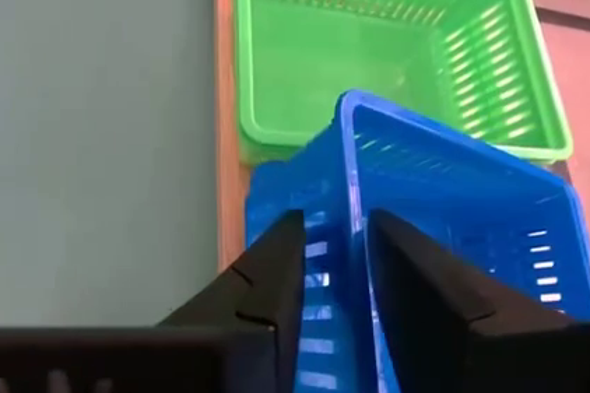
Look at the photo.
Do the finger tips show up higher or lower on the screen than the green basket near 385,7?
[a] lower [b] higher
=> [a] lower
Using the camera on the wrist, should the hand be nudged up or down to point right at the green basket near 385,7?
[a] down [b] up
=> [b] up
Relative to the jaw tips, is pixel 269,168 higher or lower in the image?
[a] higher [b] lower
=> [a] higher
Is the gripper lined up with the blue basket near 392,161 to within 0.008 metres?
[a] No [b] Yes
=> [a] No
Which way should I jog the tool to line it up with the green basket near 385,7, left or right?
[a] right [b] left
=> [a] right
